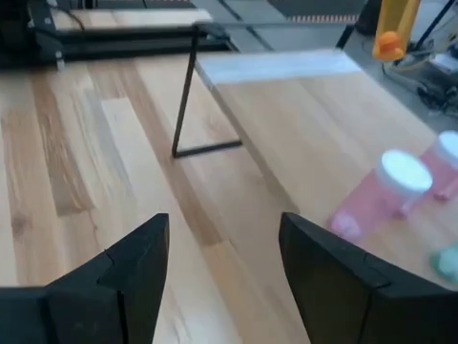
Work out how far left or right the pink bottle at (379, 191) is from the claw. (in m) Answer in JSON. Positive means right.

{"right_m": 0.085}

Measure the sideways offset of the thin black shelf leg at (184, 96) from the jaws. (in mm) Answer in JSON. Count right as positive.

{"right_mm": -25}

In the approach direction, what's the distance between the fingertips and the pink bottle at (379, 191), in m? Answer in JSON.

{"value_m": 0.053}

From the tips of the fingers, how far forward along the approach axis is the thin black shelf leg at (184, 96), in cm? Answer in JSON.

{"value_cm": 25.6}

